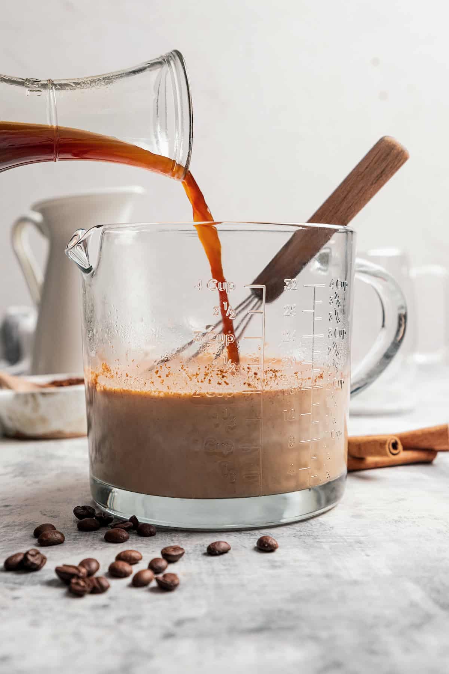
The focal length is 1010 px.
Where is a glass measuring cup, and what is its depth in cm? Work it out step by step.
Pixel: (208, 397)
Edge pixels: (211, 225), (230, 527)
Size in the image = sqrt((230 - 211)^2 + (527 - 225)^2) = 303 px
Real size ≈ 13.6 cm
Distance = focal length * real size / size in the image = 1010 * 13.6 / 303 = 45.3 cm
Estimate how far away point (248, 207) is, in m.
1.010
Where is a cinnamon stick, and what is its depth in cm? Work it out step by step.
Pixel: (391, 460)
Edge pixels: (347, 465), (436, 454)
Size in the image = sqrt((436 - 347)^2 + (465 - 454)^2) = 90 px
Real size ≈ 5.1 cm
Distance = focal length * real size / size in the image = 1010 * 5.1 / 90 = 57.2 cm
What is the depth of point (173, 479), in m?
0.449
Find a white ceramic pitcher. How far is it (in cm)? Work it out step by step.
Pixel: (62, 271)
Edge pixels: (40, 373), (81, 194)
Size in the image = sqrt((81 - 40)^2 + (373 - 194)^2) = 184 px
Real size ≈ 13.5 cm
Distance = focal length * real size / size in the image = 1010 * 13.5 / 184 = 74.1 cm
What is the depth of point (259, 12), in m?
0.967
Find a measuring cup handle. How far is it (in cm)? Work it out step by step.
Pixel: (387, 325)
Edge pixels: (365, 387), (385, 272)
Size in the image = sqrt((385 - 365)^2 + (387 - 272)^2) = 117 px
Real size ≈ 6.1 cm
Distance = focal length * real size / size in the image = 1010 * 6.1 / 117 = 52.7 cm
